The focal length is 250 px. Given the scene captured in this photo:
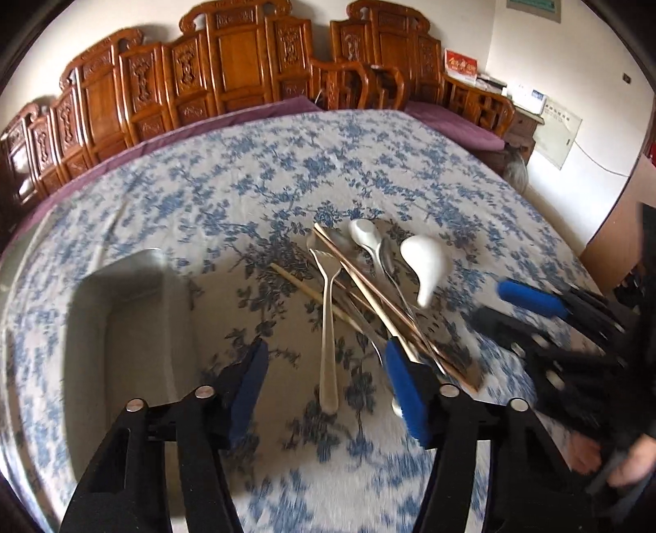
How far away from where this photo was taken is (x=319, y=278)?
0.763ft

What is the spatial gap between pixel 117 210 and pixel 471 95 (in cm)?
155.0

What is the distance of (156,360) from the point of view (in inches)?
6.79

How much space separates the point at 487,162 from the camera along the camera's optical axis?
89.6 cm

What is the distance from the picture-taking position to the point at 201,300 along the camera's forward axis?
214 mm

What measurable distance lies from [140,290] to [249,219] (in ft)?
0.487

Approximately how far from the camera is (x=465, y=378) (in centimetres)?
17.2

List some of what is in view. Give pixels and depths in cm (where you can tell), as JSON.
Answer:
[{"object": "metal fork", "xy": [328, 320], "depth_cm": 20.6}, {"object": "smaller white spoon", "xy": [363, 234], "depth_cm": 24.6}, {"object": "empty metal tin", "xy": [86, 349]}, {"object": "big white ceramic spoon", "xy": [427, 263], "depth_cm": 20.7}]

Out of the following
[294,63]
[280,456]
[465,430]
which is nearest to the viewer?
[465,430]

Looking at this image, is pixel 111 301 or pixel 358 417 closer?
pixel 358 417

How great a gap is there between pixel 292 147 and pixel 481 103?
1.219 m

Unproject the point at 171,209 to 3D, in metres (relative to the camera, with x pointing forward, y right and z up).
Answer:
(0.296, -0.220, 0.097)

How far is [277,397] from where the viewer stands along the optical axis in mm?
168

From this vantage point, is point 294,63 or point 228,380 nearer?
point 228,380

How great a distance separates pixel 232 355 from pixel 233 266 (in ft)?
0.302

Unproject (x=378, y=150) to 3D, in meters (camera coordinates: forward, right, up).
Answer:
(0.405, 0.091, 0.231)

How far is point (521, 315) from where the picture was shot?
210mm

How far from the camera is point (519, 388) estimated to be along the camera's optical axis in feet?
0.541
